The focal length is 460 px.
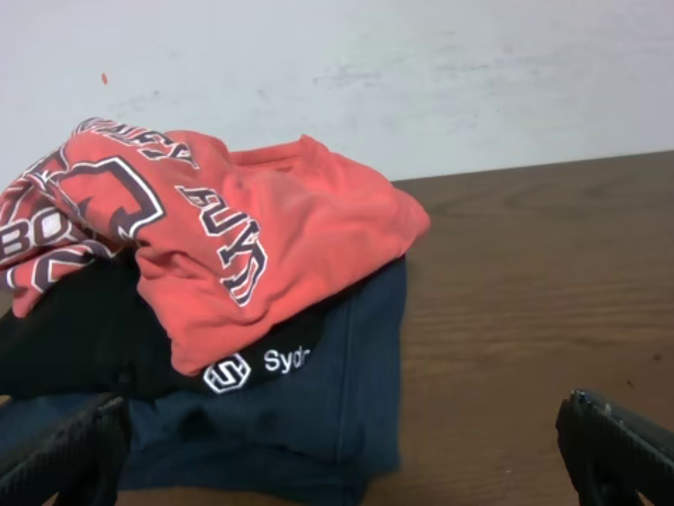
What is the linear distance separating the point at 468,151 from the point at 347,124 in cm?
17.3

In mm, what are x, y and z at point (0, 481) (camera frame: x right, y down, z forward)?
(-45, 31, 62)

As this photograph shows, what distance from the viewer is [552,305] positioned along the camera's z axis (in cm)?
38.2

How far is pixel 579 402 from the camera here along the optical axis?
0.289 ft

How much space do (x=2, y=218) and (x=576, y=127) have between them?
65.6cm

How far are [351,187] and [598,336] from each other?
0.222 metres

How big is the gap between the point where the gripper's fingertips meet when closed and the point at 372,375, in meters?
0.160

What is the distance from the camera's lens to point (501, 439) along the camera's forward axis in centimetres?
27.7

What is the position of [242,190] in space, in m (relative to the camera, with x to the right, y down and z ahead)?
(-0.065, -0.043, 0.315)

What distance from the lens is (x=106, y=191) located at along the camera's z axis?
0.248 m

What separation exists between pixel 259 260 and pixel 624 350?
27.5 cm

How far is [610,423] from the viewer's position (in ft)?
0.255

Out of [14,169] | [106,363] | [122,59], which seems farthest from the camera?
[14,169]

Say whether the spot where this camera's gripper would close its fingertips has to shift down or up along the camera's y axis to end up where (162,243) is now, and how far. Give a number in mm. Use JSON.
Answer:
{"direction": "up", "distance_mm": 39}

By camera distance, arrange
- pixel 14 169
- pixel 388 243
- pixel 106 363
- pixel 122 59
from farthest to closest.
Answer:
pixel 14 169 → pixel 122 59 → pixel 388 243 → pixel 106 363

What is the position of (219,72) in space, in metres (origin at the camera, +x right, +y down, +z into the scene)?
(-0.136, -0.209, 0.530)

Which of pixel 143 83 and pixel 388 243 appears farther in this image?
pixel 143 83

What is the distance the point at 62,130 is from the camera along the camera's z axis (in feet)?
1.773

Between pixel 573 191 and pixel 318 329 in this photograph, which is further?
pixel 573 191

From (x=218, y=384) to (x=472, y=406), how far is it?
0.546 feet

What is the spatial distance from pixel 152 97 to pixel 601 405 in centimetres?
56.4

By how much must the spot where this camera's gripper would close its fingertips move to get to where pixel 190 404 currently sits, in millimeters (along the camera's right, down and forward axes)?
(-78, 45, 145)

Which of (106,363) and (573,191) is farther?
(573,191)

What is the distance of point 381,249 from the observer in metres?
0.321

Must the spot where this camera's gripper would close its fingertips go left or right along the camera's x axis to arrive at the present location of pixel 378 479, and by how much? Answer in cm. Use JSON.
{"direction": "right", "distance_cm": 2.3}

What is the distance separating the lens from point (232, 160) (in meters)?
0.376

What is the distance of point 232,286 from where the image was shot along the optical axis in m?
0.252
